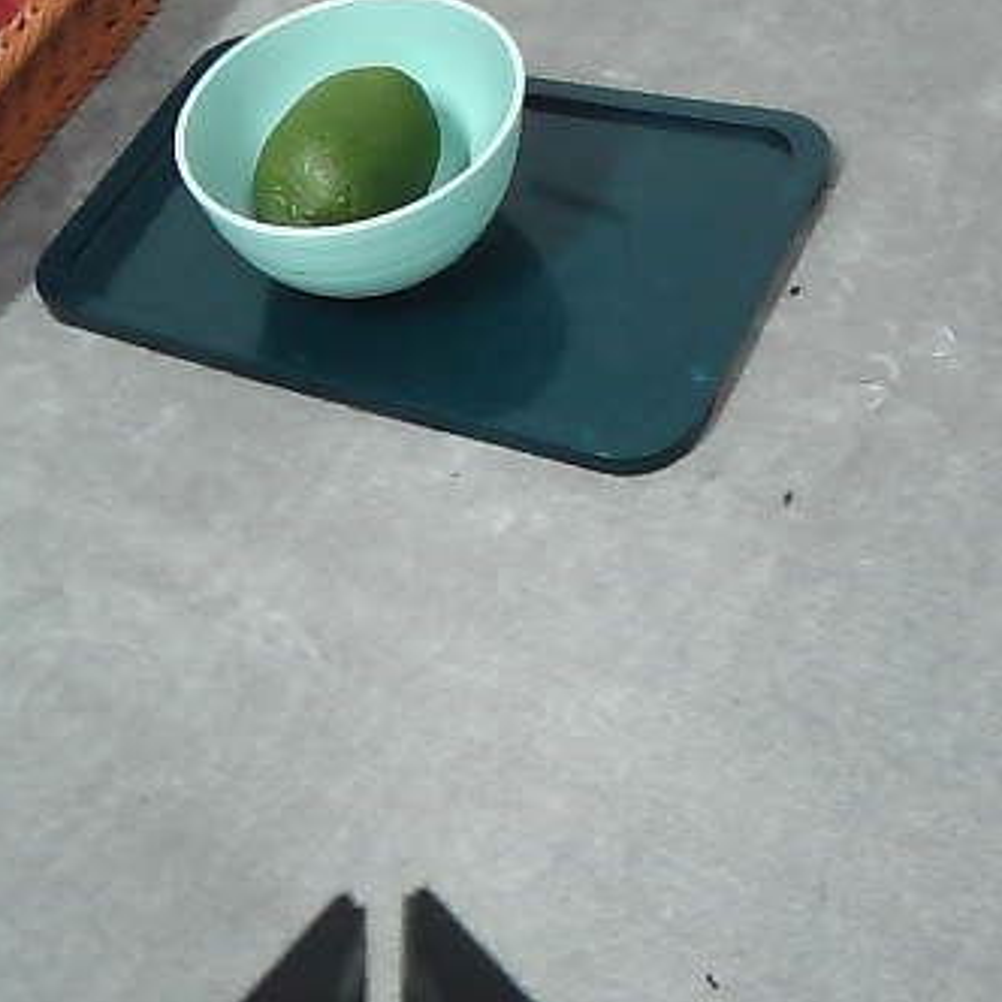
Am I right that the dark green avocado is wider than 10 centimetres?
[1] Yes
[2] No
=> 2
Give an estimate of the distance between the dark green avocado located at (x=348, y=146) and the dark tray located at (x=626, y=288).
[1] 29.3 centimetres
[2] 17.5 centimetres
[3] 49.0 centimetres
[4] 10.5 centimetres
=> 4
